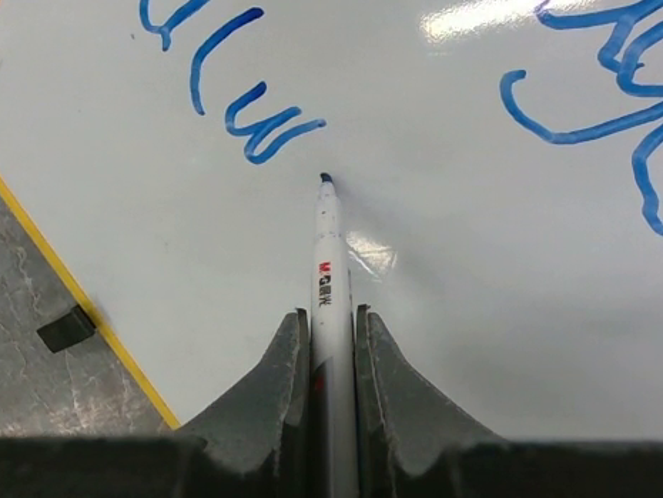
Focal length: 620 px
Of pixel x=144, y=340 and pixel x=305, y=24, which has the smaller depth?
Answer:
pixel x=305, y=24
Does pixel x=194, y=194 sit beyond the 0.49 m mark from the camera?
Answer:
no
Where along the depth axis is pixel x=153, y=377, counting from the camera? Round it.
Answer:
roughly 0.26 m
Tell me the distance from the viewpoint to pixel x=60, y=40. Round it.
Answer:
roughly 0.21 m
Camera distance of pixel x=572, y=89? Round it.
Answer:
roughly 0.15 m
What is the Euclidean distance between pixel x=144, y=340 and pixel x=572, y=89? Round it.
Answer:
roughly 0.19 m
